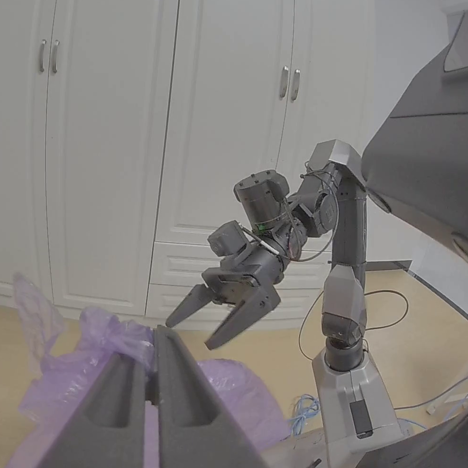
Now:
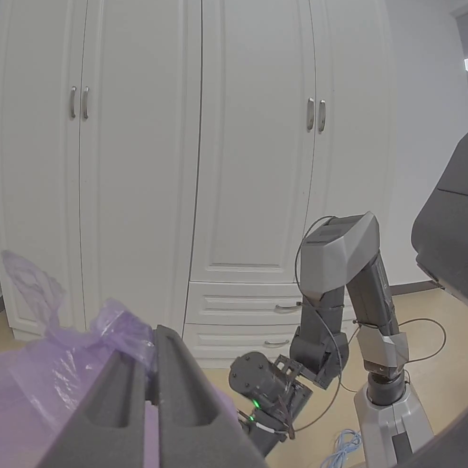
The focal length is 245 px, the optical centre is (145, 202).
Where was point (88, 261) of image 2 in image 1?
[54, 220]
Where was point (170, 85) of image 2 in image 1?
[143, 42]
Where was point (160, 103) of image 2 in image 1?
[131, 59]
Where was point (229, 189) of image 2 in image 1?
[197, 150]
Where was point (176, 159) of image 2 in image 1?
[144, 117]
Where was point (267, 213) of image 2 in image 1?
[233, 176]
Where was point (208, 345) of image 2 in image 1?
[173, 306]
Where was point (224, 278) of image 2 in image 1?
[189, 239]
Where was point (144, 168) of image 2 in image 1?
[112, 125]
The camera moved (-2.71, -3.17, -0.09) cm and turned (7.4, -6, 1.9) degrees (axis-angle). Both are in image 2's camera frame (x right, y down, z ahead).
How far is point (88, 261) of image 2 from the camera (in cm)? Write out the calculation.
In image 1: (54, 220)
Lens distortion: small
With the camera's turn undone = (54, 220) rotated by (-7.4, 6, -1.9) degrees = (82, 254)
Shift in y = 254 - 261 = -7 px, too small to triangulate
Estimated depth ≈ 87.6 cm
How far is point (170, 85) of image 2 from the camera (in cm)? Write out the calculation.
In image 1: (143, 42)
Lens distortion: too large to triangulate
Estimated depth ≈ 73.2 cm
